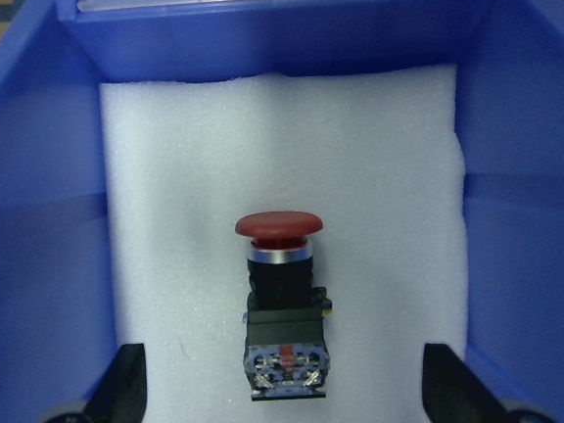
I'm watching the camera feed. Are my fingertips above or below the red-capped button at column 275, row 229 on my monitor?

below

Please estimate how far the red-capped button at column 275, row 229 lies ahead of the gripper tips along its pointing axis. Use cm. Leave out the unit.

3.0

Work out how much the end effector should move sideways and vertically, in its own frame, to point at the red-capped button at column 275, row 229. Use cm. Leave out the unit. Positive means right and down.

-0.4, -3.8

